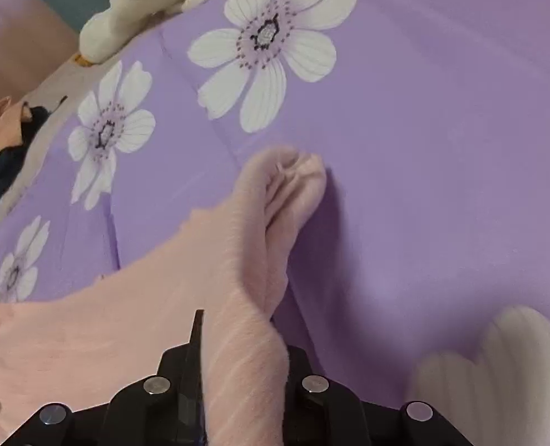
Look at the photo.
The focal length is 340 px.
**Can you estimate how far the surface at column 84, row 107 is from the surface at column 108, row 264, in cm? Reply in plain English.**
The surface at column 108, row 264 and the surface at column 84, row 107 sit about 34.5 centimetres from each other.

**Please determine whether the sheet at column 456, row 129 is closer to the camera than the surface at column 108, row 264. Answer yes or no.**
yes

**Distance of the sheet at column 456, row 129 relative to the surface at column 43, row 19, in cm? Reply in plain English.**
Going straight from the surface at column 43, row 19 to the sheet at column 456, row 129 covers 145.9 centimetres.

